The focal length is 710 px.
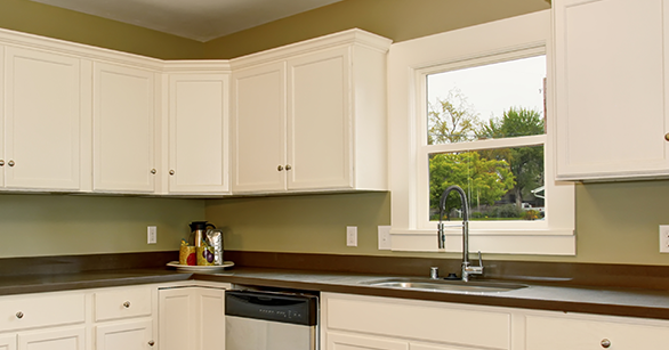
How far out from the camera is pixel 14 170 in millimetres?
3255

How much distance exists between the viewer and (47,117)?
3404 mm

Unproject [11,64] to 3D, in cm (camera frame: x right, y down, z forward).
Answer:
(-158, -54, 327)

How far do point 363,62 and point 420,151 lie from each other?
0.54 metres

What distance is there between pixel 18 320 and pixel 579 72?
2517mm

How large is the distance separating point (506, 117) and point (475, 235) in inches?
22.5

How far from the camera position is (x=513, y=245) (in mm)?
3294

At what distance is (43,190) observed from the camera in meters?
3.40

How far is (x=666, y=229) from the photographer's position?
291cm

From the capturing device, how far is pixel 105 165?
367cm

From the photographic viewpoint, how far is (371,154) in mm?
3645

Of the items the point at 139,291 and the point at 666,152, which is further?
the point at 139,291

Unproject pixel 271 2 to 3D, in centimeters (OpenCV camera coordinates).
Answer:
(-37, -98, 402)

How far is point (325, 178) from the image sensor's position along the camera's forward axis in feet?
11.9

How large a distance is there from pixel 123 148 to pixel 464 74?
1.82m

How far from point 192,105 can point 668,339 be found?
2662mm

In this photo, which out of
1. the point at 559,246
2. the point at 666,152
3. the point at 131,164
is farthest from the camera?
the point at 131,164

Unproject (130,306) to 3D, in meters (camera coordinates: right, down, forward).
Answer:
(-1.02, 0.65, 3.39)

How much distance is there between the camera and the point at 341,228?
3925 mm

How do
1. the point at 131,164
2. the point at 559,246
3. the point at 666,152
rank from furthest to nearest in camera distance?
the point at 131,164 > the point at 559,246 > the point at 666,152

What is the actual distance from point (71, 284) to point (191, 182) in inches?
42.2

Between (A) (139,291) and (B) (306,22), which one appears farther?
(B) (306,22)
